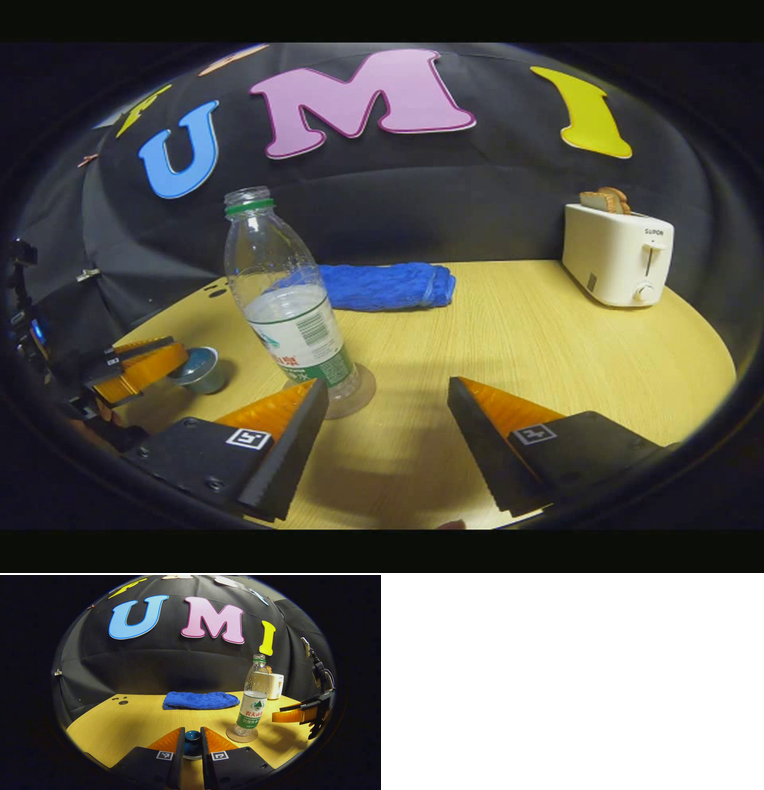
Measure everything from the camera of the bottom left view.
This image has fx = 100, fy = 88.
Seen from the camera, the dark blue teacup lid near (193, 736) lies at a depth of 0.117 meters.
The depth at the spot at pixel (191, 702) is 0.414 meters.
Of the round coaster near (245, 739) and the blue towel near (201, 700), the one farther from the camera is the blue towel.
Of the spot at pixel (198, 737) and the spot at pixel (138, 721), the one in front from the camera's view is the spot at pixel (198, 737).
